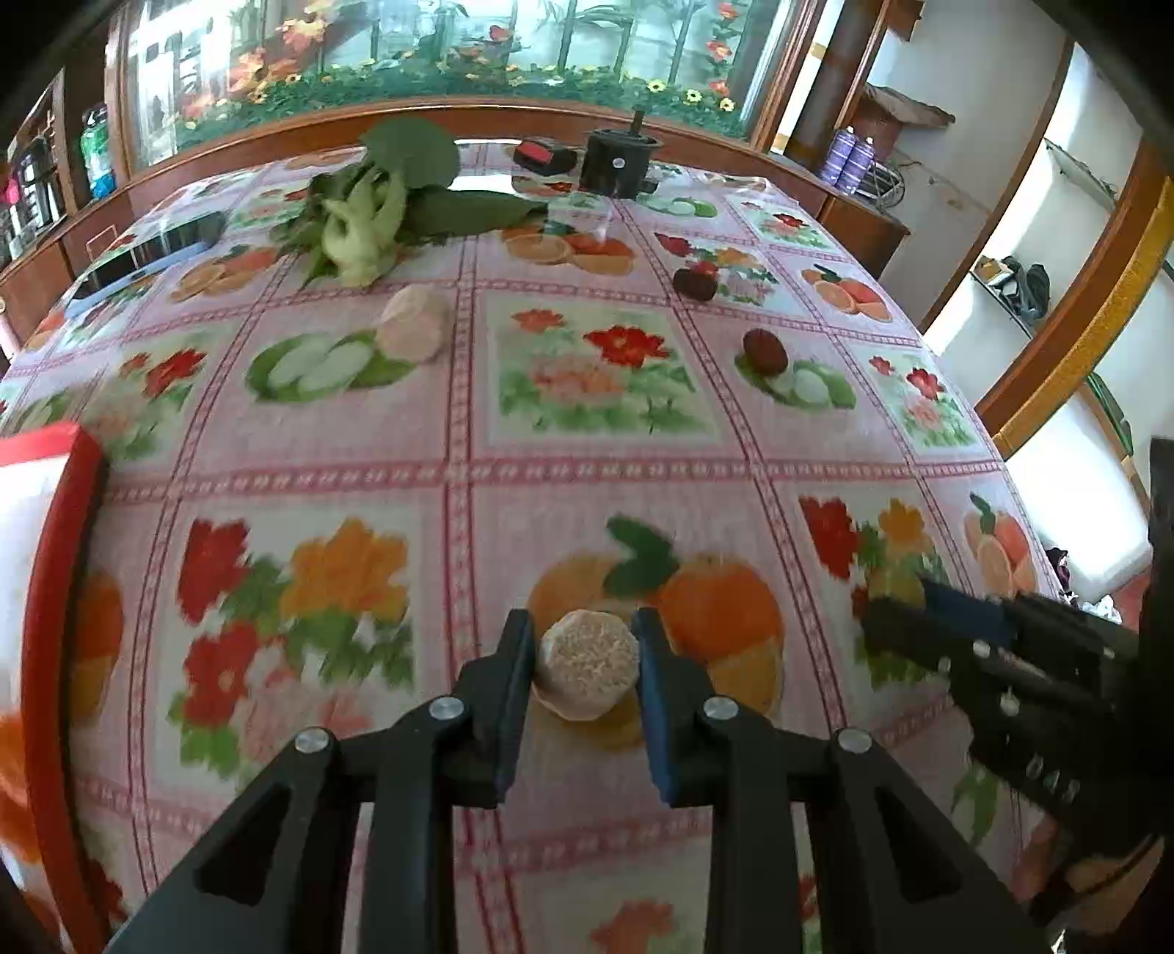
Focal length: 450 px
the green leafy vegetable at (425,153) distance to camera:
24.1cm
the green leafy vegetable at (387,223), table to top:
3.8cm
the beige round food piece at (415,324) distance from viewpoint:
16.1cm
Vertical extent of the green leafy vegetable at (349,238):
3.6cm
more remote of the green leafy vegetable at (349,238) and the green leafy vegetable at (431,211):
the green leafy vegetable at (431,211)
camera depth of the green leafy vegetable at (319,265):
19.8cm
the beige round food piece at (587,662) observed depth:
10.1cm
